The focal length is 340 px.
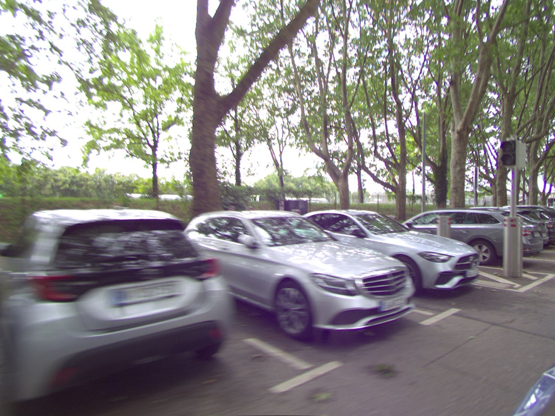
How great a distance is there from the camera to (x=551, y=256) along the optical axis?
34.1 ft

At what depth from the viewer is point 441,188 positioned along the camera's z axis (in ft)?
103

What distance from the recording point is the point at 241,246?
197 inches

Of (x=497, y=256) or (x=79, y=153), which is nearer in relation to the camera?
(x=497, y=256)

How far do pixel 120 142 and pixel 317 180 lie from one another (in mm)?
27481

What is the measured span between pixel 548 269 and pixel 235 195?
501 inches

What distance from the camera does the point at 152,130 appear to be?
2587 centimetres

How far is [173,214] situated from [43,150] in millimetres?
23724

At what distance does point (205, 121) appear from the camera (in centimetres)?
799

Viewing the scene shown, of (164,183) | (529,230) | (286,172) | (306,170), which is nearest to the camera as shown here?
(529,230)

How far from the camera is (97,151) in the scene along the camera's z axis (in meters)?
23.5

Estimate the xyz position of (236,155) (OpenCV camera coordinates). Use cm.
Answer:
(-333, -409, 2777)

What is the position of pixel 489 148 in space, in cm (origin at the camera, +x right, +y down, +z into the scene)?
(2931, -785, 4738)

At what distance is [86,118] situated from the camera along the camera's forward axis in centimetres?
2438

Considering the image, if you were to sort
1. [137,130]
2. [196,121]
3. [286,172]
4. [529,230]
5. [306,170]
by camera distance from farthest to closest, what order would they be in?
[306,170], [286,172], [137,130], [529,230], [196,121]

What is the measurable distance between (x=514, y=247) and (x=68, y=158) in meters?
26.2

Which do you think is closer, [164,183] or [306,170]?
[164,183]

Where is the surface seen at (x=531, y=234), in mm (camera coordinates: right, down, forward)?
(6284, 643, 8513)

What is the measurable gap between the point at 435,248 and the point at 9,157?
26.4 metres

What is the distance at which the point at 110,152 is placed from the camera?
28399mm

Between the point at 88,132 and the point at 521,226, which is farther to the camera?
the point at 88,132

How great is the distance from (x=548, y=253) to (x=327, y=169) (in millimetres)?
14180

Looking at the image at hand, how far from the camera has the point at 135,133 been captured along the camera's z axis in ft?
85.9
